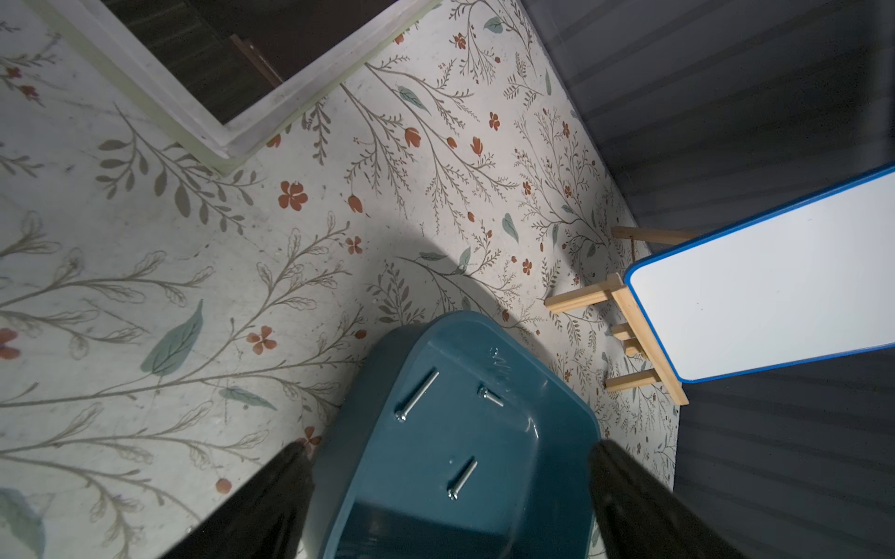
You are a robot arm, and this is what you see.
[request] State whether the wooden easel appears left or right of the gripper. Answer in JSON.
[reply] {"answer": "right"}
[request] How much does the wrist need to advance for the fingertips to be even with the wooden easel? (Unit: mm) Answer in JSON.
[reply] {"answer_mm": 196}
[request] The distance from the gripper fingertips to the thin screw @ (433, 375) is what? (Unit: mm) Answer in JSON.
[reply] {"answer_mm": 145}
